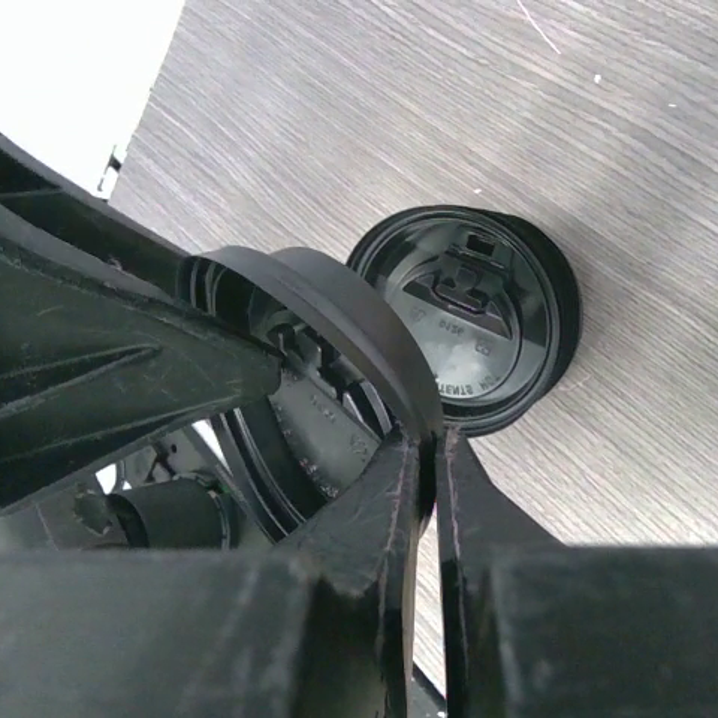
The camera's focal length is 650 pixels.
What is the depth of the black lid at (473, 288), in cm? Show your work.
Real size ≈ 8.6 cm
Edge pixels: (423, 208), (541, 395)
Size in the image = sqrt((541 - 423)^2 + (395 - 208)^2) = 221 px
Depth = focal length * real size / size in the image = 650 * 8.6 / 221 = 25.3 cm
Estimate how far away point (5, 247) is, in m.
0.12
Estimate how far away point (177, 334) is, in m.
0.15
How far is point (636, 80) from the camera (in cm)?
27.4
